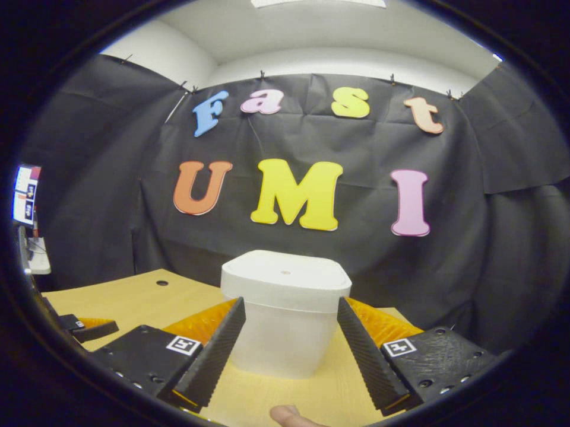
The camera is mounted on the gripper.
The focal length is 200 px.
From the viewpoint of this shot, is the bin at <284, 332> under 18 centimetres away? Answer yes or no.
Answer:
no
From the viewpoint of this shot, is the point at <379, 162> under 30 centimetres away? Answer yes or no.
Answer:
no
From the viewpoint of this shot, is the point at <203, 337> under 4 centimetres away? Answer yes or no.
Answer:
no
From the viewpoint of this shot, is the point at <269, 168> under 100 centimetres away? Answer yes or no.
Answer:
yes
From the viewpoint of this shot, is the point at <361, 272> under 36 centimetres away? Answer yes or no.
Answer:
no
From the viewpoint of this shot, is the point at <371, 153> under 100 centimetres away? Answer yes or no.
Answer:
yes
